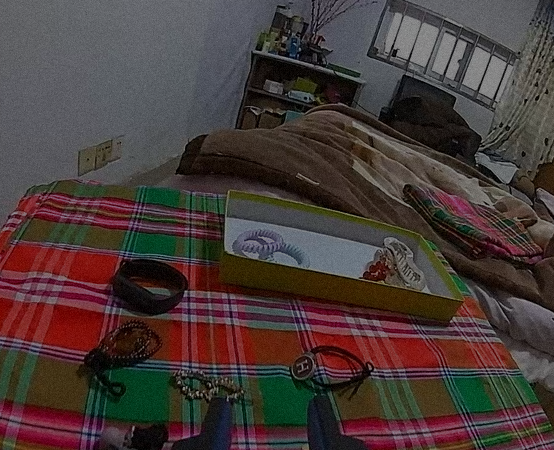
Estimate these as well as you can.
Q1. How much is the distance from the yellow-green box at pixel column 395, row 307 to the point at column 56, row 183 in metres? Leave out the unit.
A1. 0.449

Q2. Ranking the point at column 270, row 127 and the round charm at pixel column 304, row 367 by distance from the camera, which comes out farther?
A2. point at column 270, row 127

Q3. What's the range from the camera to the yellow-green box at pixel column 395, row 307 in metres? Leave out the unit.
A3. 0.379

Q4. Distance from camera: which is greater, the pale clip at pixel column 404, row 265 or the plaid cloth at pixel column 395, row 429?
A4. pale clip

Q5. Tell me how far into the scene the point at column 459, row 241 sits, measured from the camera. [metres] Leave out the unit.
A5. 0.760

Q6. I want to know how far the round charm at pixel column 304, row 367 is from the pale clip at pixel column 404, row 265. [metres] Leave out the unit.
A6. 0.196

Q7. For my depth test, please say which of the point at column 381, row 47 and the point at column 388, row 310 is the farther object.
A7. point at column 381, row 47

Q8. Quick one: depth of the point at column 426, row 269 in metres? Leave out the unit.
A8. 0.474

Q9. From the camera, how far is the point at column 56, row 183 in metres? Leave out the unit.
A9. 0.438

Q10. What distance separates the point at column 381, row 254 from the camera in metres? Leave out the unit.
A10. 0.427

